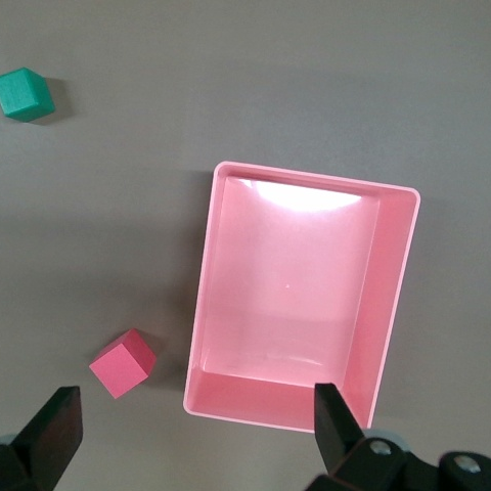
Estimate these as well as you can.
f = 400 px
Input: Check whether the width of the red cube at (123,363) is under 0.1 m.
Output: Yes.
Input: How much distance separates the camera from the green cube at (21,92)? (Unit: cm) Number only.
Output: 49.9
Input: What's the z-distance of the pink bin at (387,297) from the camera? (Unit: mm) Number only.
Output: 493
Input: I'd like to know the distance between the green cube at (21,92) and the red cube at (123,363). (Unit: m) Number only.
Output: 0.377
